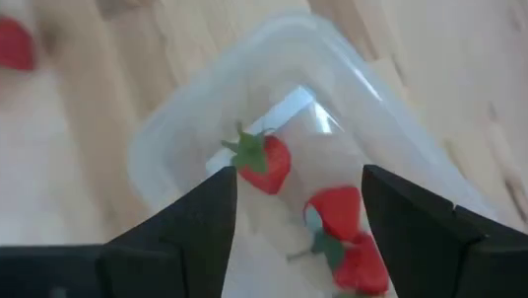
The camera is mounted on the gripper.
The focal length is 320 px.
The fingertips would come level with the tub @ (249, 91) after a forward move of 4.2 in.
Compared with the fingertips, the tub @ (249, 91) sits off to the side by 0.9 in left.
